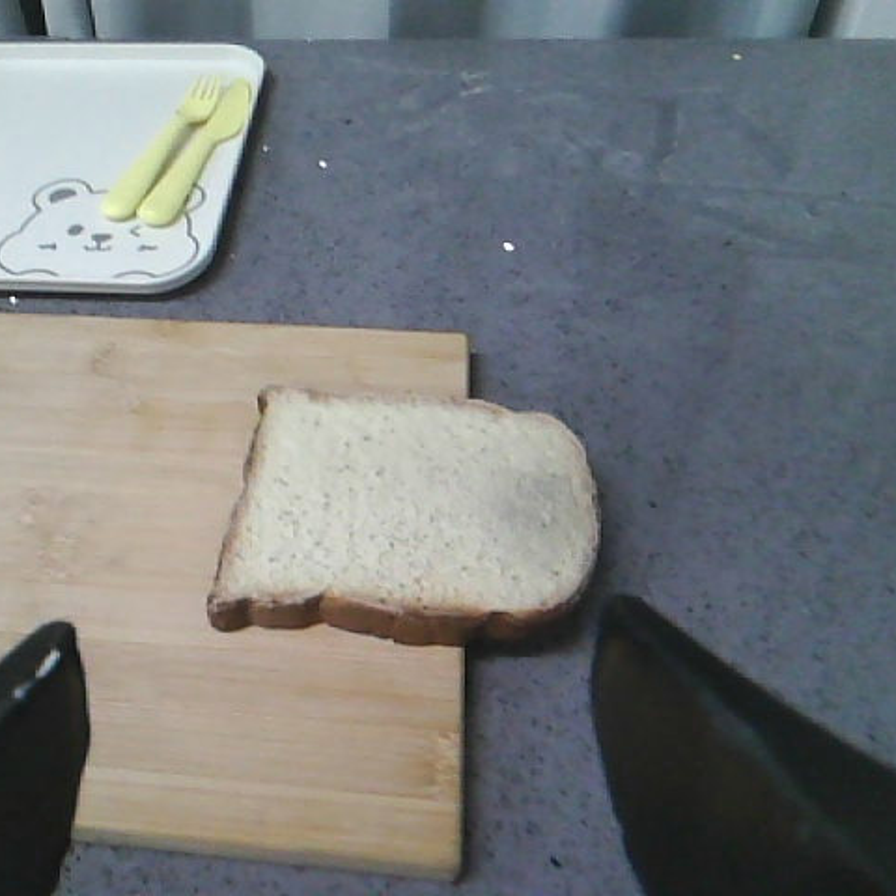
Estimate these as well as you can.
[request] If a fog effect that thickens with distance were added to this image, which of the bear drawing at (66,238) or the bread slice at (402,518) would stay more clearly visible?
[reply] the bread slice
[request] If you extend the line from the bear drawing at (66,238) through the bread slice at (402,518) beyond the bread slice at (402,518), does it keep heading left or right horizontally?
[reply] right
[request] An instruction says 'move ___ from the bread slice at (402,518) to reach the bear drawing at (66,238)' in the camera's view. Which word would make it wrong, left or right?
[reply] right
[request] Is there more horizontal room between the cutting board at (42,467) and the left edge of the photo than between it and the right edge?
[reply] no
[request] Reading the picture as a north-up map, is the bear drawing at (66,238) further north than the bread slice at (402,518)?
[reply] yes
